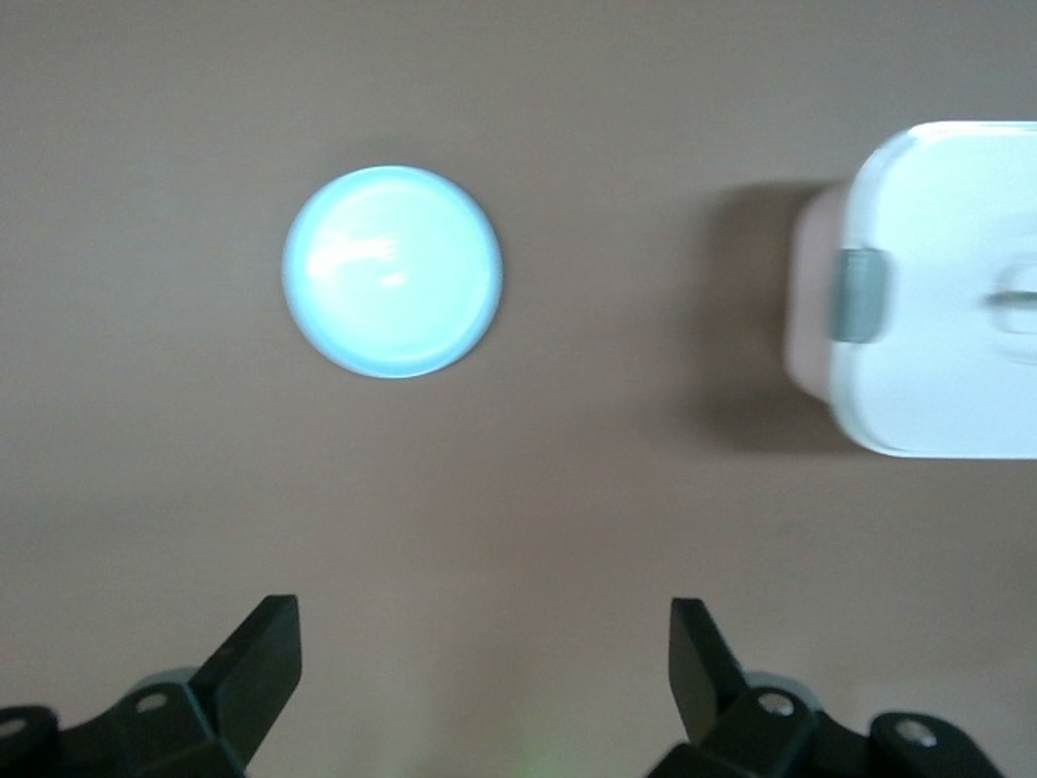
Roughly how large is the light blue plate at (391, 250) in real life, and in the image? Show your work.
Physical size ≈ 19.3 cm
Edges: (284, 272), (501, 272)
Apparent size = 501 − 284 = 217 px
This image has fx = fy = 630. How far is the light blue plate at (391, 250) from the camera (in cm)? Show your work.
Distance from the camera = focal length × physical size / apparent size = 630 × 19.3 / 217 = 56.0 cm
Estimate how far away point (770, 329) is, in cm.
59.6
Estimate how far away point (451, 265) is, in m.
0.57
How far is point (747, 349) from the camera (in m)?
0.60
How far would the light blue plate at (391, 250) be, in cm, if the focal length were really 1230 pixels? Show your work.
Distance from the camera = focal length × physical size / apparent size = 1230 × 19.3 / 217 = 109.4 cm
